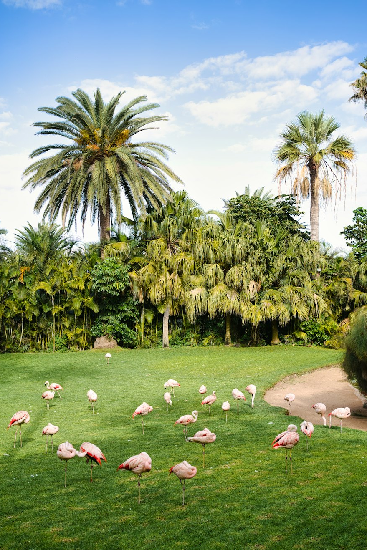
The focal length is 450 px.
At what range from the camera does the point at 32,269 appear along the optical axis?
962 inches

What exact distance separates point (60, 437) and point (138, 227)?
18.8m

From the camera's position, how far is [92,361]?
20.1 metres

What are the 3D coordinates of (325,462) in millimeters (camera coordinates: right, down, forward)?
(2288, 3019, 7111)

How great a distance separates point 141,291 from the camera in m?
24.6

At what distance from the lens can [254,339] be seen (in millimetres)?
25064

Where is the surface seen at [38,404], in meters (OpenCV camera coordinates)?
(-3.84, 3.44, 11.85)

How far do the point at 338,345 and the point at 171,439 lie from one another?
53.2 feet

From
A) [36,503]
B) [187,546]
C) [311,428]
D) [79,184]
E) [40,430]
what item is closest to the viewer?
[187,546]

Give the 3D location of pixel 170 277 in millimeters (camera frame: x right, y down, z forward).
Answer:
(-684, 154, 24532)

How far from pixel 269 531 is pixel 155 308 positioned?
71.0 feet

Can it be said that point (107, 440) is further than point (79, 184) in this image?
No

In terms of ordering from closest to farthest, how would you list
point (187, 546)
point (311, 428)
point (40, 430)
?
point (187, 546) < point (311, 428) < point (40, 430)

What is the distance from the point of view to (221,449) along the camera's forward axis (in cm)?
787

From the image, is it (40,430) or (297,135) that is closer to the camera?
(40,430)

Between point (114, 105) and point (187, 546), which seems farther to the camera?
point (114, 105)

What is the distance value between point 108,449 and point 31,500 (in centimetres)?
225

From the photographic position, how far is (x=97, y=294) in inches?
1000

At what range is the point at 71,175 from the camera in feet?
80.2

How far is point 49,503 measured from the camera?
18.3 feet

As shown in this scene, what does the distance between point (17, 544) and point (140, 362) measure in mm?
15225

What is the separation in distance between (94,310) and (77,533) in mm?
19562

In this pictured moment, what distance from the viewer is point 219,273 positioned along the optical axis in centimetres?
2406
